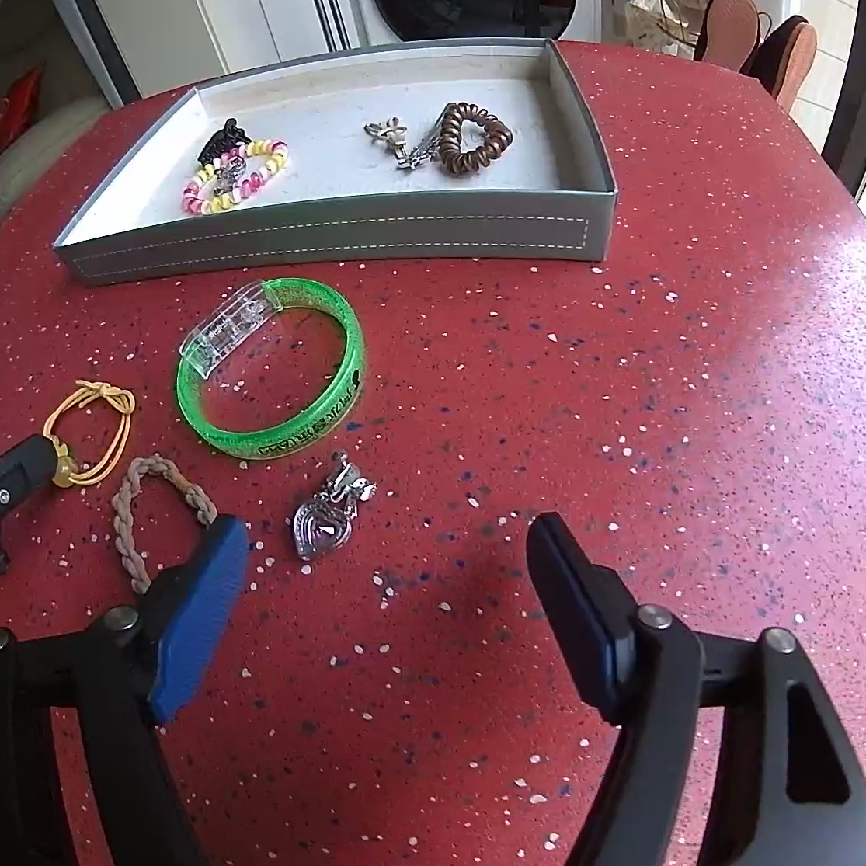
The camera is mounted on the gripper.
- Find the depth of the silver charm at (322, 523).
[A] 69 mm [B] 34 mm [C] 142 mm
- C
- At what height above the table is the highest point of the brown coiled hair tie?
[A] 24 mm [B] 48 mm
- A
